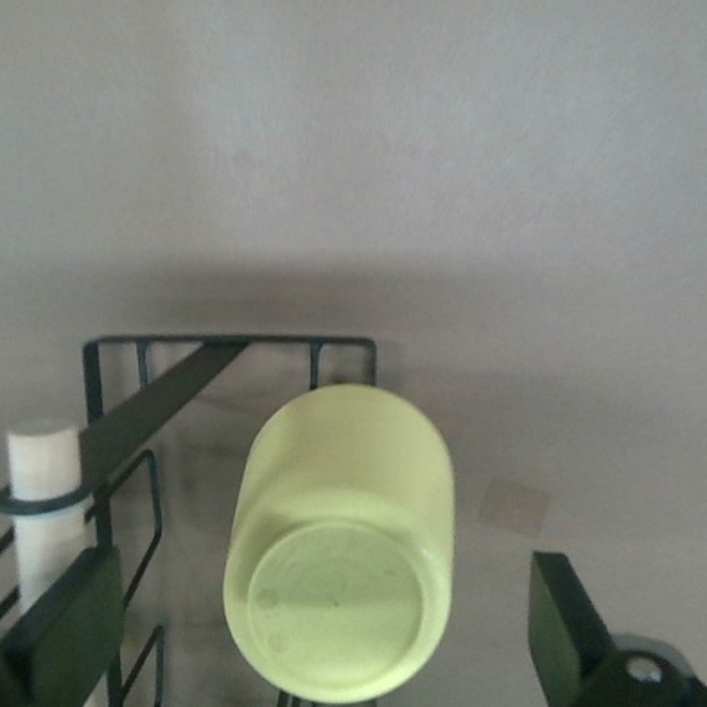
Judging by the image, how wide do you think the yellow cup seen at (340, 542) is? Reply in plain English.
The width of the yellow cup seen at (340, 542) is 5.6cm.

Roughly how long would you say the yellow cup seen at (340, 542) is? Reply in plain English.
The estimate for the length of the yellow cup seen at (340, 542) is 9.6cm.

I'd like the distance from the camera to the yellow cup seen at (340, 542). Reply in plain English.
The camera sees the yellow cup seen at (340, 542) at a depth of 16.3cm.

